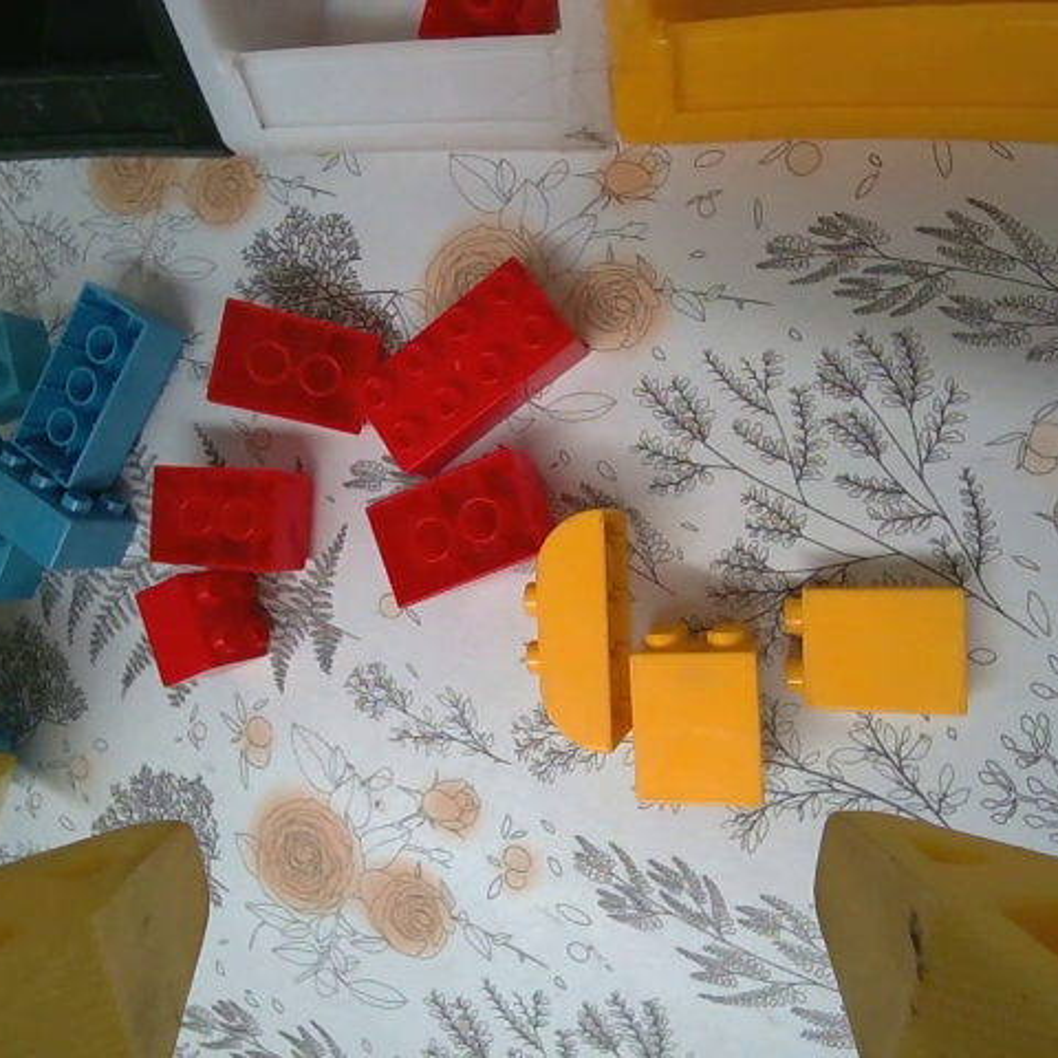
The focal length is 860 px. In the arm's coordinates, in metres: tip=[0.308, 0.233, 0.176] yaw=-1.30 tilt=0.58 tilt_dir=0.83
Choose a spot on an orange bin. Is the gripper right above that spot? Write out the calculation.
Orange bin: pixel (869, 91)
Spot straight below the gripper: (678, 689)
Error right in the picture ≈ 0.049 m
Error up in the picture ≈ 0.141 m
Picture right, in the arm's axes = (cos(yaw), sin(yaw)) = (cos(-1.30), sin(-1.30)) = (0.267, -0.964)
Picture up, in the arm's axes = (-sin(yaw), cos(yaw)) = (0.964, 0.267)
Move = error right × picture right + error up × picture up = 0.049 × (0.267, -0.964) + 0.141 × (0.964, 0.267) = (0.149, -0.010) m
New position = tip + move = (0.308, 0.233) + (0.149, -0.010) = (0.457, 0.223) m
Length of the move = √(0.149² + (-0.010)²) = 0.149 m
Lined up (within 0.02 m)? 0.149 ≥ 0.02, so no
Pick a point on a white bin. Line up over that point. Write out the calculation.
White bin: pixel (386, 100)
Spot straight below the gripper: (678, 689)
Error right in the picture ≈ -0.073 m
Error up in the picture ≈ 0.161 m
Picture right, in the arm's axes = (cos(yaw), sin(yaw)) = (cos(-1.30), sin(-1.30)) = (0.267, -0.964)
Picture up, in the arm's axes = (-sin(yaw), cos(yaw)) = (0.964, 0.267)
Move = error right × picture right + error up × picture up = -0.073 × (0.267, -0.964) + 0.161 × (0.964, 0.267) = (0.136, 0.113) m
New position = tip + move = (0.308, 0.233) + (0.136, 0.113) = (0.444, 0.346) m
Length of the move = √(0.136² + 0.113²) = 0.177 m
Lined up to begin with (within 0.02 m)? 0.177 ≥ 0.02, so no
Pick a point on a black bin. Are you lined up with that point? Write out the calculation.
Black bin: pixel (12, 91)
Spot straight below the gripper: (678, 689)
Error right in the picture ≈ -0.204 m
Error up in the picture ≈ 0.188 m
Picture right, in the arm's axes = (cos(yaw), sin(yaw)) = (cos(-1.30), sin(-1.30)) = (0.267, -0.964)
Picture up, in the arm's axes = (-sin(yaw), cos(yaw)) = (0.964, 0.267)
Move = error right × picture right + error up × picture up = -0.204 × (0.267, -0.964) + 0.188 × (0.964, 0.267) = (0.127, 0.247) m
New position = tip + move = (0.308, 0.233) + (0.127, 0.247) = (0.435, 0.480) m
Length of the move = √(0.127² + 0.247²) = 0.278 m
Lined up (within 0.02 m)? 0.278 ≥ 0.02, so no
